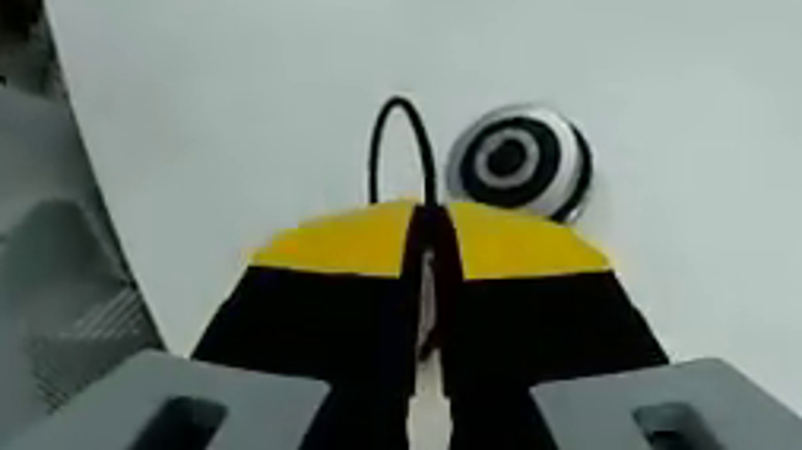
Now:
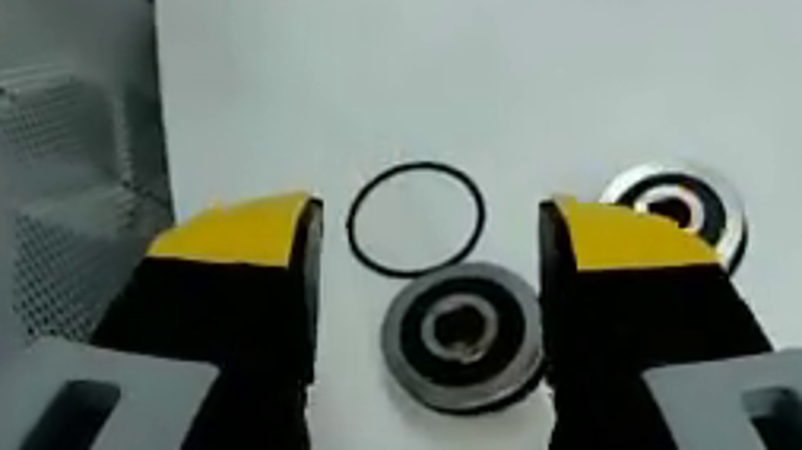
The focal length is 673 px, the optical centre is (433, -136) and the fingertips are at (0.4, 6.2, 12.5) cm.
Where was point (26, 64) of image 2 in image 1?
[0, 203]
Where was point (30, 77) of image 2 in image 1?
[7, 215]
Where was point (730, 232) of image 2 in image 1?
[568, 160]
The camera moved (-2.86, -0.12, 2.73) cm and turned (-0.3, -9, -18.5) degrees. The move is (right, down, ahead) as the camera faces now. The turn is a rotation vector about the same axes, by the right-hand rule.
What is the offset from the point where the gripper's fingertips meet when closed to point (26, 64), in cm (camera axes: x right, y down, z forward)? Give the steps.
Match in image 1: (0, 203)
Lens distortion: too large to triangulate
Depth by eye ≈ 22.9 cm
Right of the camera ≈ -16.5 cm
Down from the camera ≈ 8.1 cm
From the fingertips = (right, down, depth) − fingertips = (-16.5, 8.1, 22.9) − (0.4, 6.2, 12.5) = (-16.9, 1.9, 10.4) cm
Between the fingers? no
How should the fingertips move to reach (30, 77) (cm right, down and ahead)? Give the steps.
Match in image 1: (7, 215)
Lens distortion: too large to triangulate
Depth by eye ≈ 22.6 cm
Right of the camera ≈ -16.2 cm
Down from the camera ≈ 8.6 cm
From the fingertips = (right, down, depth) − fingertips = (-16.2, 8.6, 22.6) − (0.4, 6.2, 12.5) = (-16.6, 2.4, 10.1) cm
Between the fingers? no
